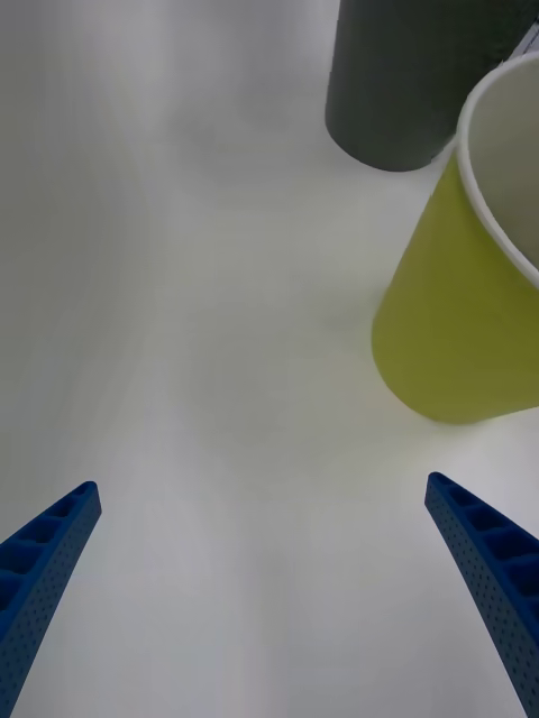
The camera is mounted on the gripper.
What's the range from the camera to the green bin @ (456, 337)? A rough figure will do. I'd say 29 cm.
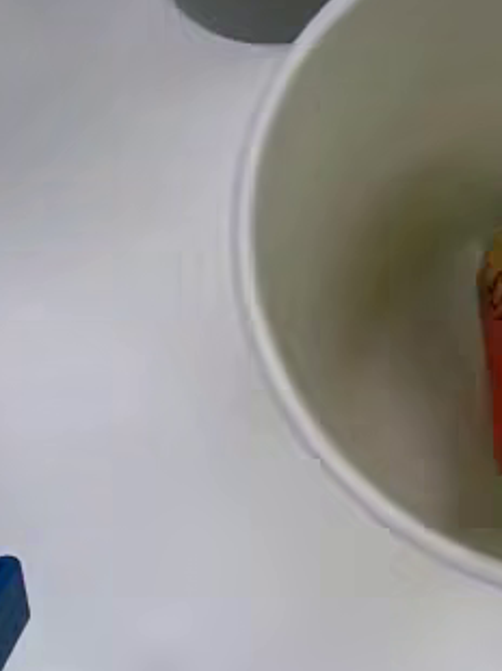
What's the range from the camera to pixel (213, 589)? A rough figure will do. I'd say 46 cm.
